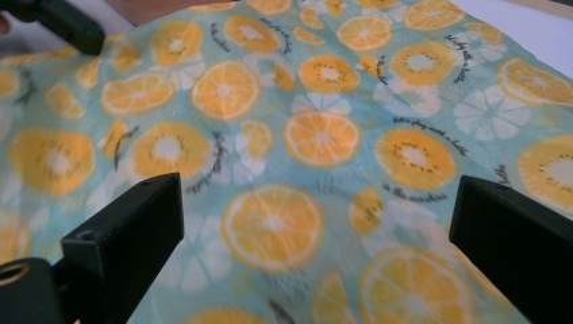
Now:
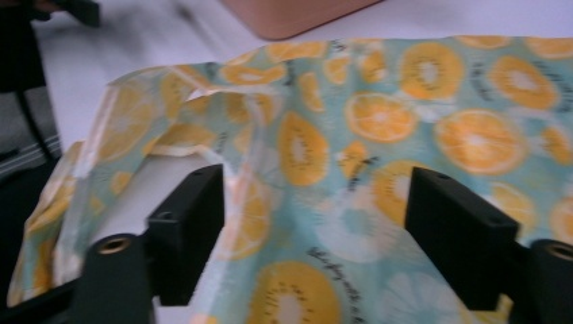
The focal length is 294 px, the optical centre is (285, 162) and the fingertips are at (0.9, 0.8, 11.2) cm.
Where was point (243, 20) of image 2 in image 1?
[115, 10]
